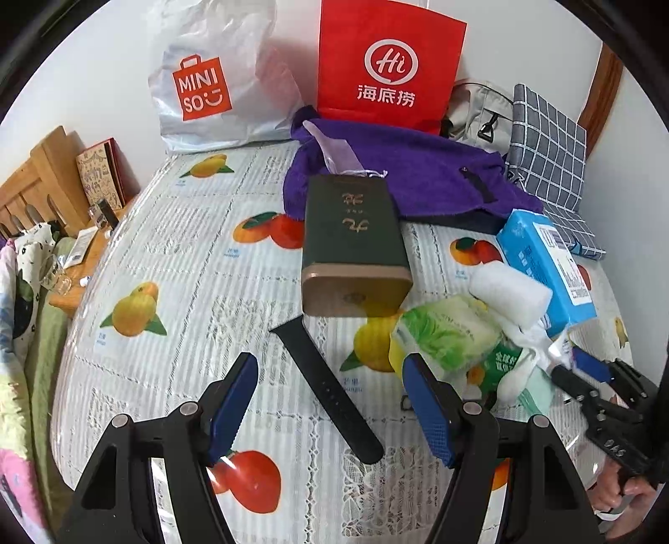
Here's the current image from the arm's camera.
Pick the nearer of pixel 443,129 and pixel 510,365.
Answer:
Pixel 510,365 is closest.
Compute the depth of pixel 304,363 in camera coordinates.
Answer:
It's roughly 19.8 centimetres from the lens.
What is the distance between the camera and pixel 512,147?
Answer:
It's about 31.4 centimetres away.
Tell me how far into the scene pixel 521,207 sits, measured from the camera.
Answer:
Roughly 29.3 centimetres.
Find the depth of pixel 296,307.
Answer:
About 22.3 centimetres from the camera.
